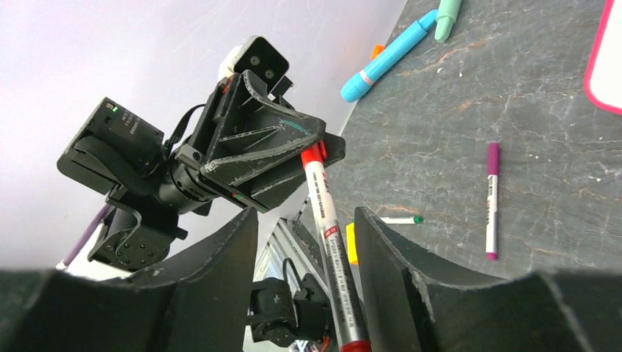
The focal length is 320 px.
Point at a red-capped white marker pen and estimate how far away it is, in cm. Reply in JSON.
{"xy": [493, 148], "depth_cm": 38.7}
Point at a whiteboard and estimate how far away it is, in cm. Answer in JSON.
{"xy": [603, 75], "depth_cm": 28.7}
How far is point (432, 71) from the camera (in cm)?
53.0
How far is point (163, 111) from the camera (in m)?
0.623
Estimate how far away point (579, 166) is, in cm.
31.5
